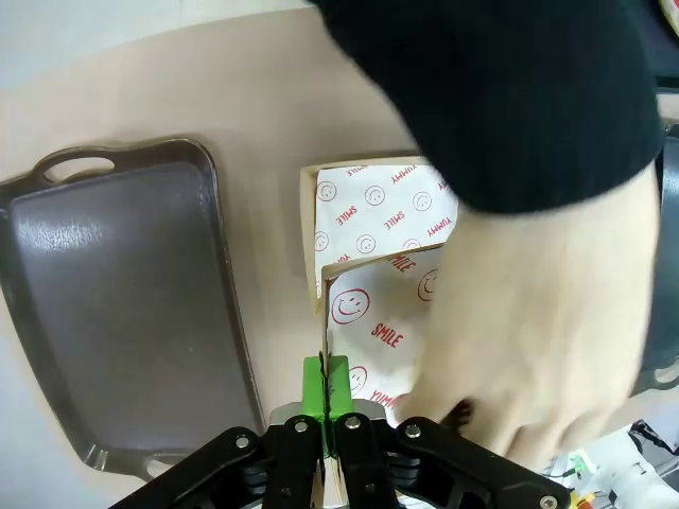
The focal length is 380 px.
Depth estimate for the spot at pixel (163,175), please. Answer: 314 millimetres
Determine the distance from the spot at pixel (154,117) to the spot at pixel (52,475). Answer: 599 millimetres
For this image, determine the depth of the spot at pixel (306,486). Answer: 79 millimetres
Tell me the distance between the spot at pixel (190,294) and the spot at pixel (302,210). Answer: 135 millimetres
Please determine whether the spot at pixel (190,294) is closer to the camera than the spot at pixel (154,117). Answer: no
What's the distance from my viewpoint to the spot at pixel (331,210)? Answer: 337 millimetres
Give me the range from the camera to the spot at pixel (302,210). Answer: 334 millimetres
